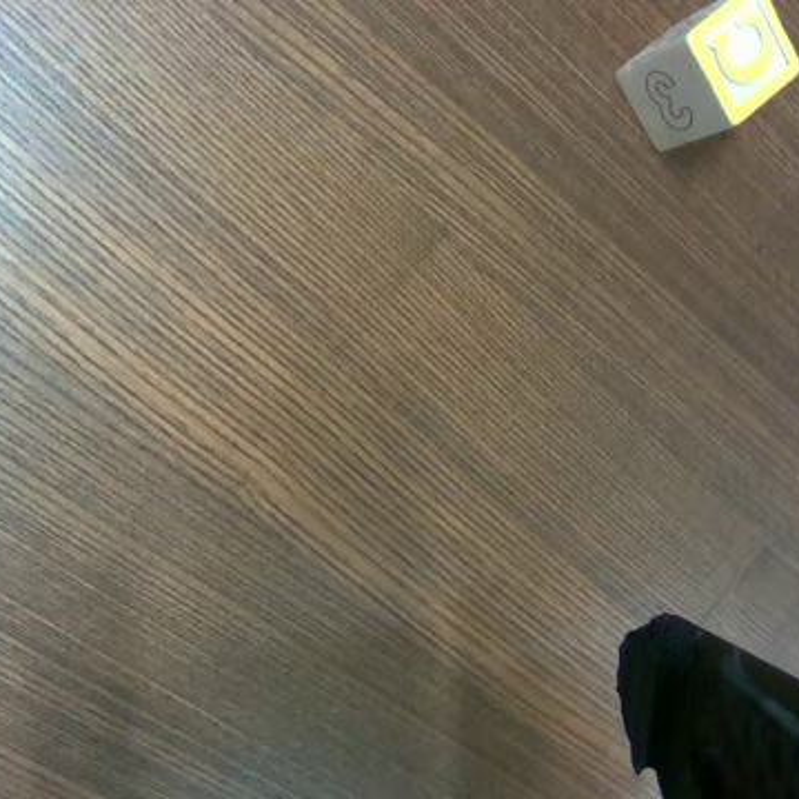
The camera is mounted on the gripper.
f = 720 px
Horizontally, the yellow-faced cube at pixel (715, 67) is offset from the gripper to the right.
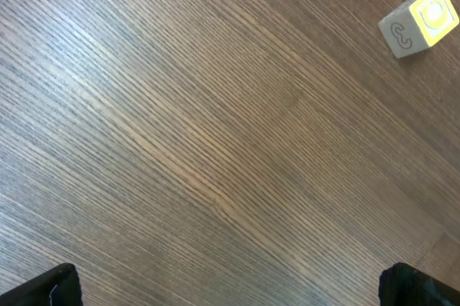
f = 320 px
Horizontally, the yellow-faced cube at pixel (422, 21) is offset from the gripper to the right.
